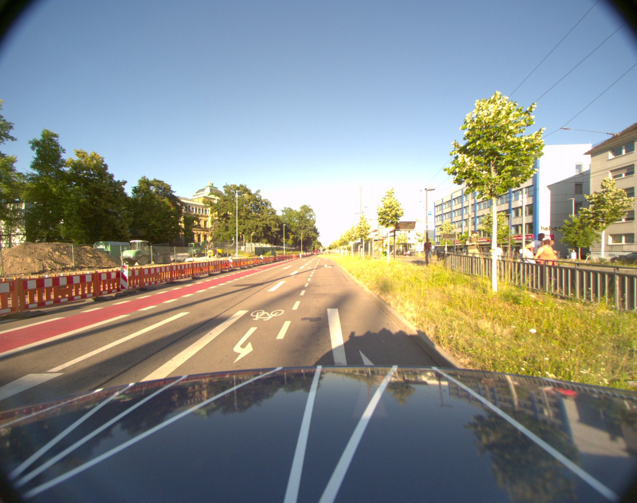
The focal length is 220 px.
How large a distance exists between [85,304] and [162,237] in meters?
41.0

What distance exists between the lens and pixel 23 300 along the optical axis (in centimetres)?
870

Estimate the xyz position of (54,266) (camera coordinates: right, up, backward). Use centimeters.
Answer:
(-1787, -87, -1510)

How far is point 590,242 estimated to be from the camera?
90.2 feet

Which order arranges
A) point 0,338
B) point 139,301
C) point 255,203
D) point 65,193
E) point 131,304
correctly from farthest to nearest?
point 255,203
point 65,193
point 139,301
point 131,304
point 0,338

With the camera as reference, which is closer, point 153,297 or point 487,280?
point 487,280

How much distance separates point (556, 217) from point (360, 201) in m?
36.6

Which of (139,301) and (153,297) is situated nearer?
(139,301)

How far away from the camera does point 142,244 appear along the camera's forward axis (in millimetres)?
23627

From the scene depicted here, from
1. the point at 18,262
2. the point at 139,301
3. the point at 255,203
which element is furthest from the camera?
the point at 255,203

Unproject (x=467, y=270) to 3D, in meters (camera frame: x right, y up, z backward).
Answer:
(5.97, -0.65, -9.04)

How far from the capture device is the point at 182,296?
9346mm

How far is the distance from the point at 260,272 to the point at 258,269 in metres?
3.46

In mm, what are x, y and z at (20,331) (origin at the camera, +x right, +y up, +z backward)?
(-7358, -1898, -5498)

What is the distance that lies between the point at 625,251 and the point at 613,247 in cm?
120

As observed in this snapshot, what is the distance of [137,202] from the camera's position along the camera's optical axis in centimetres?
4105

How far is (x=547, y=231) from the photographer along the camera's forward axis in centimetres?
3861

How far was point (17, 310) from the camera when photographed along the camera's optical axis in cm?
734

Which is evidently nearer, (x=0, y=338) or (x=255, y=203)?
(x=0, y=338)

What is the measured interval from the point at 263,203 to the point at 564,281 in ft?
262

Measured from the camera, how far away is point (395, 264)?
15.5 metres

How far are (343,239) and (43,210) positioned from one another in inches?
1758

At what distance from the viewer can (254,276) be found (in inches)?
636
